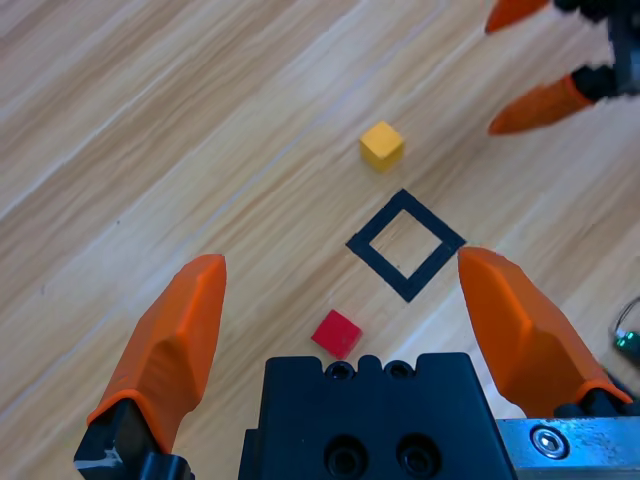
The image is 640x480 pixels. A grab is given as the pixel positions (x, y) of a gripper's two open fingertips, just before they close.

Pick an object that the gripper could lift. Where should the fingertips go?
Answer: [[364, 129], [405, 171]]

